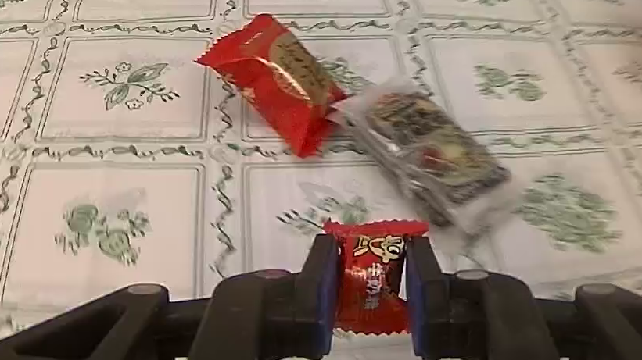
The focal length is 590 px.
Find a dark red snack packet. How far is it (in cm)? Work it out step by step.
Location: (258, 58)
Opposite edges: (229, 33), (331, 128)
Apparent size = sqrt((331 - 229)**2 + (128 - 33)**2) = 139 px
Real size ~ 6.2 cm
Distance from the camera = focal length * real size / apparent size = 590 * 6.2 / 139 = 26.3 cm
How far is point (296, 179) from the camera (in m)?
0.246
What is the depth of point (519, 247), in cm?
23.5
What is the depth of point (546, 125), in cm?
29.0
